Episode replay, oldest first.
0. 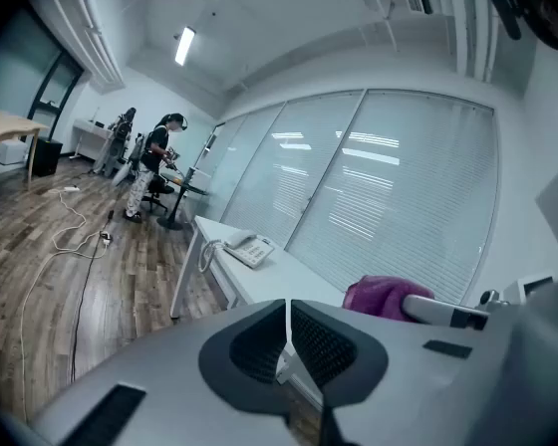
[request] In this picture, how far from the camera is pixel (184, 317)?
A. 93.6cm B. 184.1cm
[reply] A.
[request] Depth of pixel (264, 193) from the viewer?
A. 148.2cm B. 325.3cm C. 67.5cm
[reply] A.
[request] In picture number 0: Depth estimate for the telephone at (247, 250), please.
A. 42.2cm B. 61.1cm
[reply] B.
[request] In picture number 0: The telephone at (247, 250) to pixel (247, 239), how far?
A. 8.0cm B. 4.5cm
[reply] A.
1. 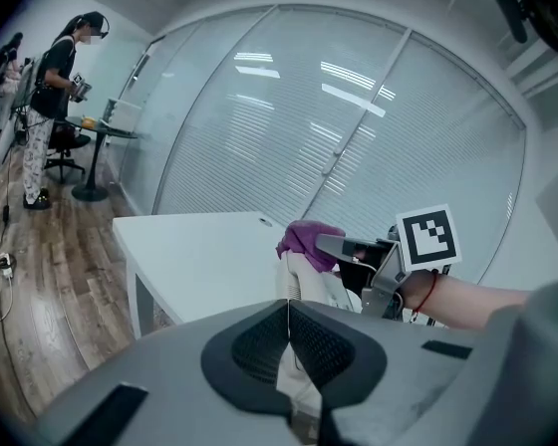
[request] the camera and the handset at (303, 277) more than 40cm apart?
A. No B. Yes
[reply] A.
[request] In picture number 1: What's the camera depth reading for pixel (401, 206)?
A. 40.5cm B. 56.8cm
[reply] B.
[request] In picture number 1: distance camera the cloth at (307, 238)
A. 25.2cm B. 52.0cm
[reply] A.
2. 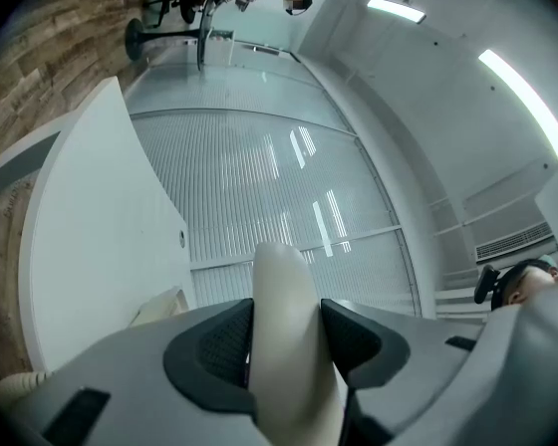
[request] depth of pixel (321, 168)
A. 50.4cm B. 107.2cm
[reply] B.
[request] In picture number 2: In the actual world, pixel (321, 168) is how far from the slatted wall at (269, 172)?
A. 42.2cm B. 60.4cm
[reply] A.
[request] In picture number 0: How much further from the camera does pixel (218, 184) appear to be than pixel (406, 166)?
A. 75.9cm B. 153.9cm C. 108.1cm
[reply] B.
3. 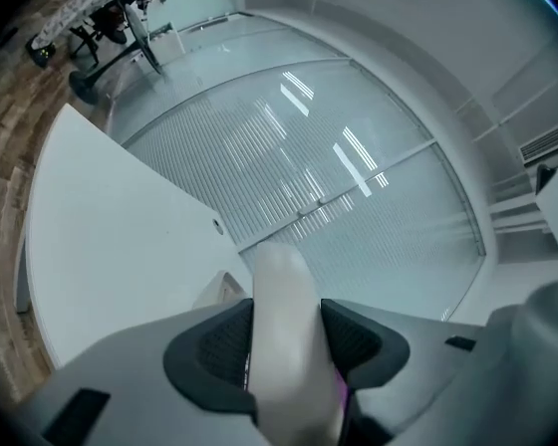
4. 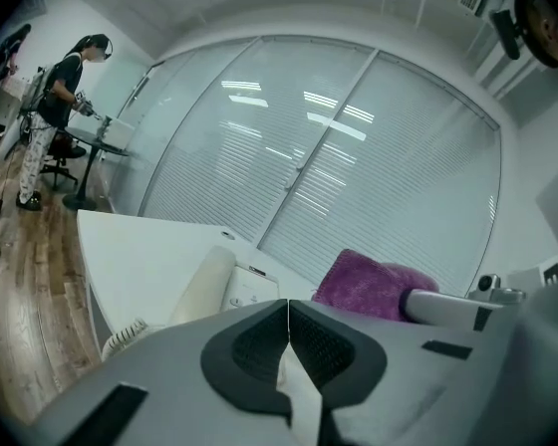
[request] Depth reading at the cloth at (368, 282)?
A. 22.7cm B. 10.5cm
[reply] B.
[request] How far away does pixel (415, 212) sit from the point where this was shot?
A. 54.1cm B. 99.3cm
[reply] A.
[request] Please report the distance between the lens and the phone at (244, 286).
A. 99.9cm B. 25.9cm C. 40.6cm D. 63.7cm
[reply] B.
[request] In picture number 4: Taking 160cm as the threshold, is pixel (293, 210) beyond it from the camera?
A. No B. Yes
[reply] A.
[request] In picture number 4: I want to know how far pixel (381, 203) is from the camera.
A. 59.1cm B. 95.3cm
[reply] A.
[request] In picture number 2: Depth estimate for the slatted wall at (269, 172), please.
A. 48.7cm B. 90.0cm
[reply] B.
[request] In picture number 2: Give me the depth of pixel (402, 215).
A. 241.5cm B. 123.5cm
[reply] B.
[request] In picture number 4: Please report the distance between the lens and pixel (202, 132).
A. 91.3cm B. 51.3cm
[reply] A.
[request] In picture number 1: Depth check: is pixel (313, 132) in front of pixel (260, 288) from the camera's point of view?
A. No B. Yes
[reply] A.
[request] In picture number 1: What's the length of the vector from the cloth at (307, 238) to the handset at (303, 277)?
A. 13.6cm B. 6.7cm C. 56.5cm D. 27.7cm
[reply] B.
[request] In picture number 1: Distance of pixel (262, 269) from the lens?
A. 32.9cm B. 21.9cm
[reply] A.
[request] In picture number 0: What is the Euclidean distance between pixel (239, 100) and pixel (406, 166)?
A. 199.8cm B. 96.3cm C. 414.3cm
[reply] C.
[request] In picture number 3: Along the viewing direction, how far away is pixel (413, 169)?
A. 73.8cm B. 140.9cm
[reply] A.
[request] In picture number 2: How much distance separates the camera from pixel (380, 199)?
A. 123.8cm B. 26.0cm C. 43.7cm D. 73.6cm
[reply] A.
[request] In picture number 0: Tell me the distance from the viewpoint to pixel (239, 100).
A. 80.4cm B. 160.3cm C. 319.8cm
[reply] C.
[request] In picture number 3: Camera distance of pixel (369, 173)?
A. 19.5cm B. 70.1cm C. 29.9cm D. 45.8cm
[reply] B.
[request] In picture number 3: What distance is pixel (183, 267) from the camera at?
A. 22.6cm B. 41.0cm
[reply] A.
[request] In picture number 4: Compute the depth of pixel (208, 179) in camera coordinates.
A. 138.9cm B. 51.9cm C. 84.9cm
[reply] C.
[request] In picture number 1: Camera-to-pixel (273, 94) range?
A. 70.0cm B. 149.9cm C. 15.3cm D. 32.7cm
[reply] A.
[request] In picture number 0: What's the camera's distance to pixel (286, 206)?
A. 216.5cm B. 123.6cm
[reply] B.
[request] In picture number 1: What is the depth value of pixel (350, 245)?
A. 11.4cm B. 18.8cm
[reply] B.
